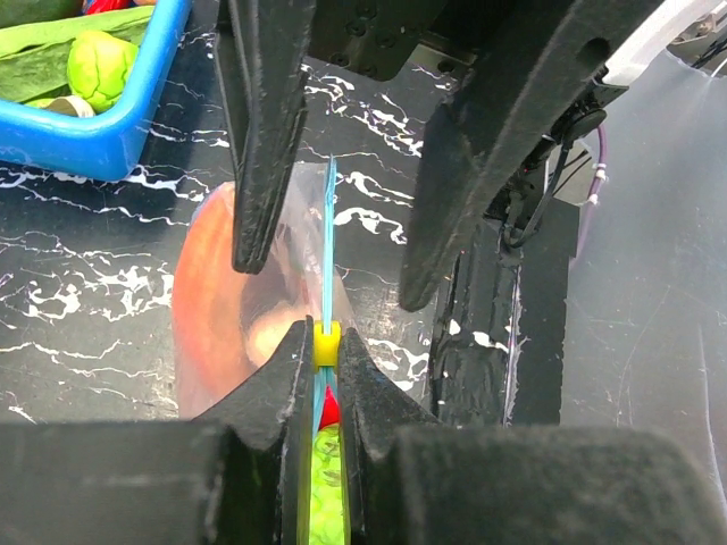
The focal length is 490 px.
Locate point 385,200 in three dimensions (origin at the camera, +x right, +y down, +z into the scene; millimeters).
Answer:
(22, -73, 501)

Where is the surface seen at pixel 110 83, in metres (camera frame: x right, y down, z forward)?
(-0.206, -0.154, 0.387)

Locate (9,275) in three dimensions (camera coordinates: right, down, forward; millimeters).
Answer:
(-297, 2, 391)

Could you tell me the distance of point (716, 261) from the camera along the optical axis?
578 mm

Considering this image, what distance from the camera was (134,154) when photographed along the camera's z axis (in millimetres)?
416

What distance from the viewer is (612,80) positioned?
418mm

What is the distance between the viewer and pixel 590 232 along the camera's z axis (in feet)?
1.798

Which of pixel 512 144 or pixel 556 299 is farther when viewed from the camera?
pixel 556 299

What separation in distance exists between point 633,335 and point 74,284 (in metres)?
0.537

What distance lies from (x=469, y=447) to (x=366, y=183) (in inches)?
18.87

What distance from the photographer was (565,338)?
495 millimetres

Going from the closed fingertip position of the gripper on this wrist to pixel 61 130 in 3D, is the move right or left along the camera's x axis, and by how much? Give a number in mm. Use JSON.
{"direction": "left", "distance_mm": 191}

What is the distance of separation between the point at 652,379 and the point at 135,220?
20.64 inches

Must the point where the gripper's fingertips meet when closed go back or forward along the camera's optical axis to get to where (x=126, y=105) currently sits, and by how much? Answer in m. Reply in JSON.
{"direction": "forward", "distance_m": 0.182}

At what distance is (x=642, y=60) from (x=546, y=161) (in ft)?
0.512

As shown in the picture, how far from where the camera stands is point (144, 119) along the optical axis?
1.366ft

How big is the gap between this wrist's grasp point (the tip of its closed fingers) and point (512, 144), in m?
0.075

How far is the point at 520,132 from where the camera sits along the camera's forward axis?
12.3cm

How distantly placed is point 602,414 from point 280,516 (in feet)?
1.604

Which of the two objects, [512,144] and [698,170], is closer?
[512,144]

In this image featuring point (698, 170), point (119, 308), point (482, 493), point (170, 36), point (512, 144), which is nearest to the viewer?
point (482, 493)

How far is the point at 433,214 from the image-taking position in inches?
5.69

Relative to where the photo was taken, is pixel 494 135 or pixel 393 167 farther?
pixel 393 167

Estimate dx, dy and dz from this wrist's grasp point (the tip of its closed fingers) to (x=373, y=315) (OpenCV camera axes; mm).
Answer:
(20, 19, 307)

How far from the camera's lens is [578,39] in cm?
11.3

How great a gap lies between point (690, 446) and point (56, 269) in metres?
0.611

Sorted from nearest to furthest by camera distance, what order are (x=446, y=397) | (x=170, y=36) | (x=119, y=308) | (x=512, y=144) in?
(x=512, y=144), (x=170, y=36), (x=119, y=308), (x=446, y=397)
